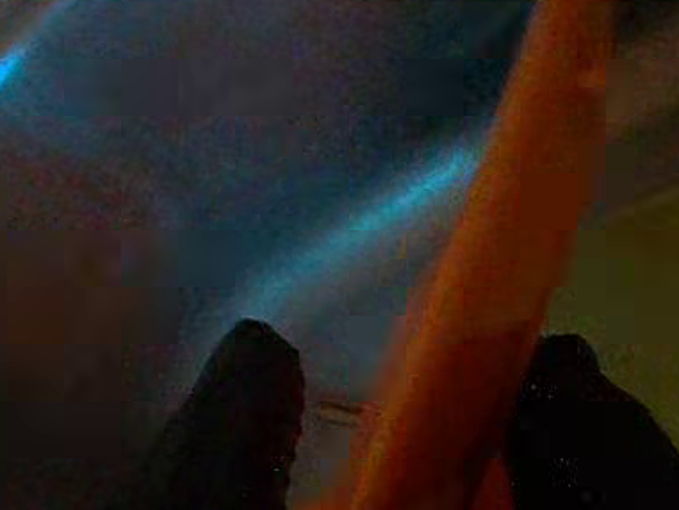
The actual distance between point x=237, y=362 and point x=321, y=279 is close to 0.23 m.
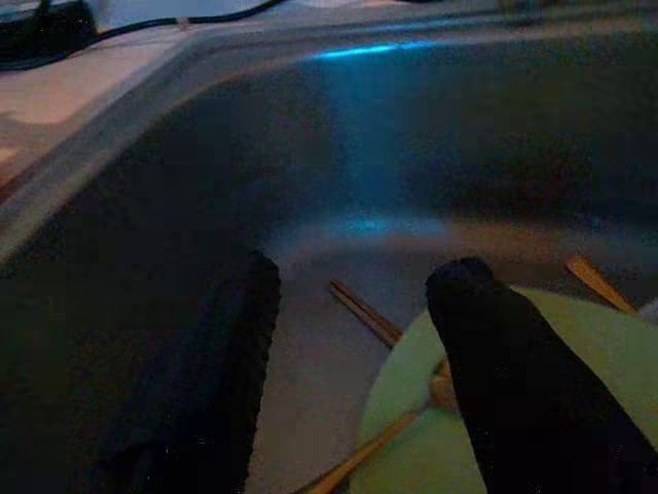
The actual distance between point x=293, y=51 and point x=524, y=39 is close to 0.16 m.
